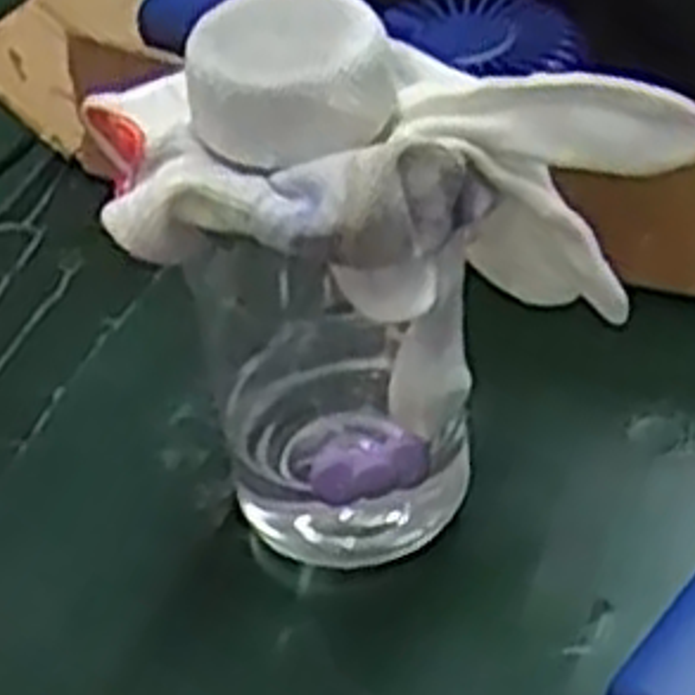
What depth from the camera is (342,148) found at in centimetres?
31.2

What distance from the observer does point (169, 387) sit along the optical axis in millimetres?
461

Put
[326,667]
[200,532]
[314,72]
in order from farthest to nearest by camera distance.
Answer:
[200,532] > [326,667] > [314,72]

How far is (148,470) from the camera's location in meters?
0.440

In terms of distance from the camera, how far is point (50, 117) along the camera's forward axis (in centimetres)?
54.0

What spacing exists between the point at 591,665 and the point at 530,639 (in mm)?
18

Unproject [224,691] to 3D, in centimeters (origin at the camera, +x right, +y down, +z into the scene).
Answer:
(-3.1, 8.7, 38.2)

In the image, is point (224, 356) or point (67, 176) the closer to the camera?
point (224, 356)

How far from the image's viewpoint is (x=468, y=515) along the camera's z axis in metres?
0.414

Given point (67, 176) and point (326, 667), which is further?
point (67, 176)

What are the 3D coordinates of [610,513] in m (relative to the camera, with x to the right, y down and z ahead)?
(0.071, 0.045, 0.406)

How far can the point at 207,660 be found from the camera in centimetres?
39.1

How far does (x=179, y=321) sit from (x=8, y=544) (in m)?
0.094

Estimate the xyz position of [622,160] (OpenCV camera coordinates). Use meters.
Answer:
(0.061, -0.042, 0.334)

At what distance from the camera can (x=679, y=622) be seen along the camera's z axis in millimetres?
349

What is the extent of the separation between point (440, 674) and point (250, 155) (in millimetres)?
140

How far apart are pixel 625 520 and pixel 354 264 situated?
0.125 metres

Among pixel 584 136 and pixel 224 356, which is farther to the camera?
pixel 224 356

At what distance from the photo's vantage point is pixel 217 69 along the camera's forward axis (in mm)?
316

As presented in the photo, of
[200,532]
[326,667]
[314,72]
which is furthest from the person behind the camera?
[200,532]

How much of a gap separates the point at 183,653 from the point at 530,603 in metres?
0.091

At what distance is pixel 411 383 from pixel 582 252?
50 mm

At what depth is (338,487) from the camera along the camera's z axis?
1.230 ft
